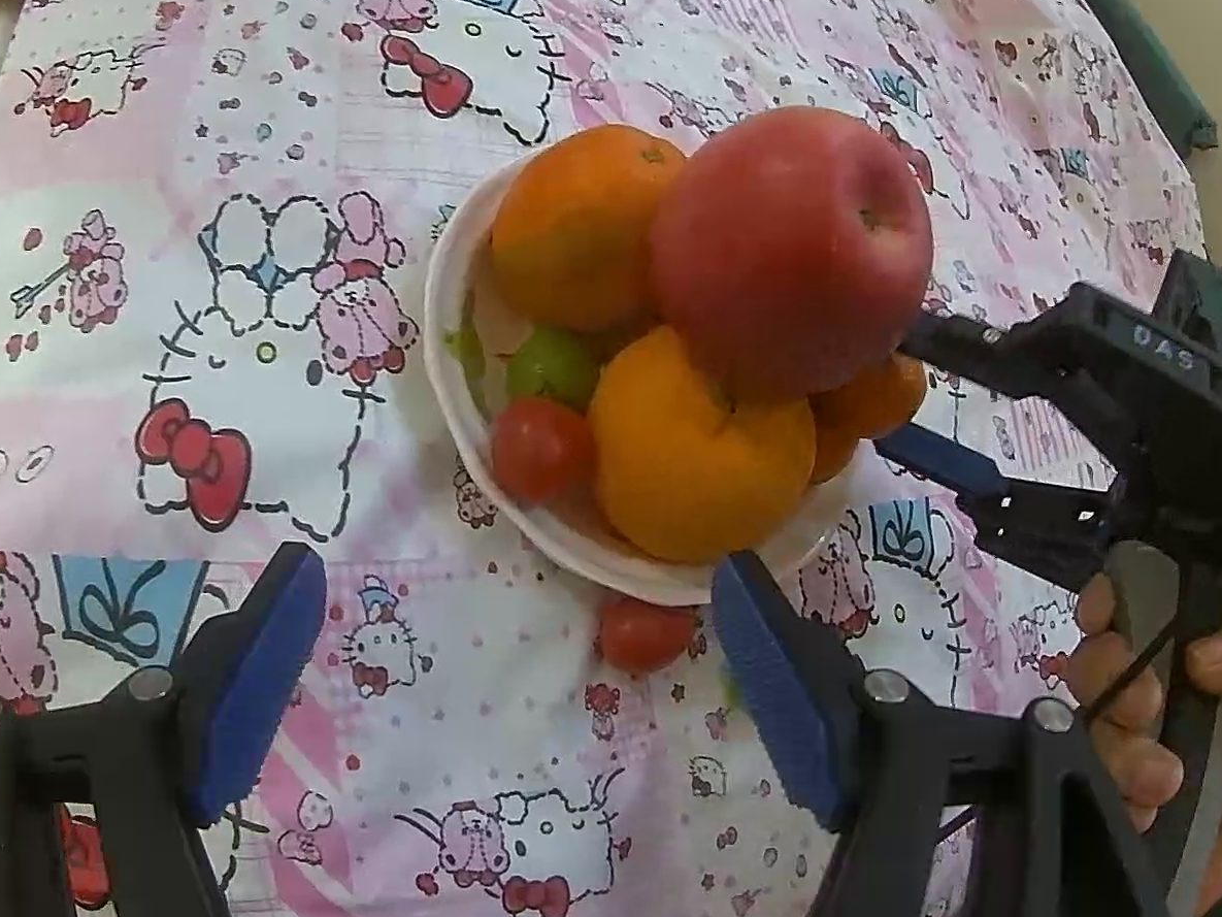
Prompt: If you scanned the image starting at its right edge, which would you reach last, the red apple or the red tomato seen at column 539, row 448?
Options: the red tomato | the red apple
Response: the red tomato

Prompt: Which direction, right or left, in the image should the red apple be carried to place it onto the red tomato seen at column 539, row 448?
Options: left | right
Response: left

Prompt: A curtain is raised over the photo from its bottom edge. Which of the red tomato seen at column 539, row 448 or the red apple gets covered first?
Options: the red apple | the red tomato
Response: the red tomato

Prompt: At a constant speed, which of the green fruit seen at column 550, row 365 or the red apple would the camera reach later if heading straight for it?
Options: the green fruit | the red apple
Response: the green fruit

